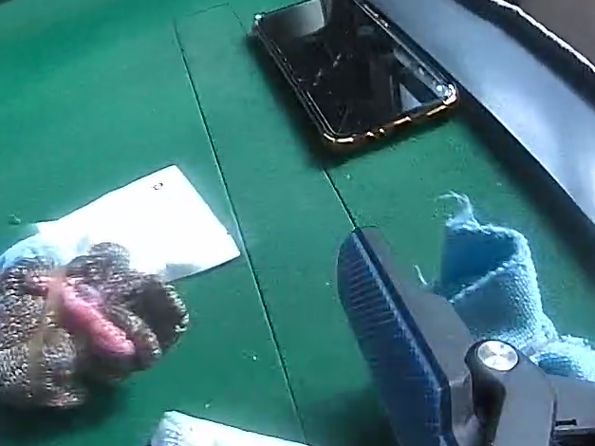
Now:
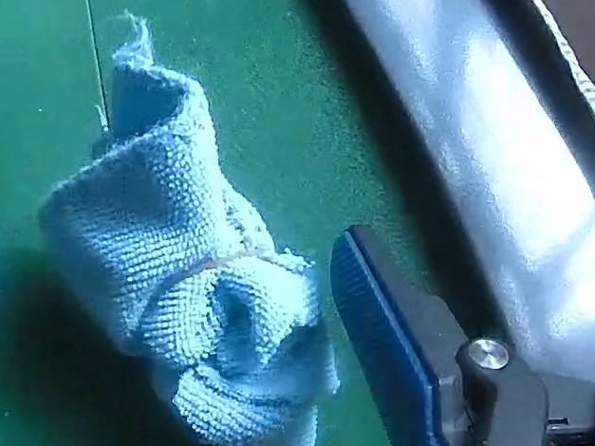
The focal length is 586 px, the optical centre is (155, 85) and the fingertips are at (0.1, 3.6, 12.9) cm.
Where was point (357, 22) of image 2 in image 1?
[569, 197]
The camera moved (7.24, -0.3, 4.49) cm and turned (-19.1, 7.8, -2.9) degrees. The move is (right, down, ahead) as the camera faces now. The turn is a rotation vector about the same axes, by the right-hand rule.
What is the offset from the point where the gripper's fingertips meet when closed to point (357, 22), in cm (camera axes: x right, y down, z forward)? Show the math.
Match in image 1: (569, 197)
Lens distortion: too large to triangulate
Depth ~ 17.9 cm
Right of the camera ~ 6.5 cm
Down from the camera ~ -2.0 cm
From the fingertips = (right, down, depth) - fingertips = (6.5, -2.0, 17.9) - (0.1, 3.6, 12.9) = (6.4, -5.6, 5.0) cm
Would closing now pinch that exact spot? no
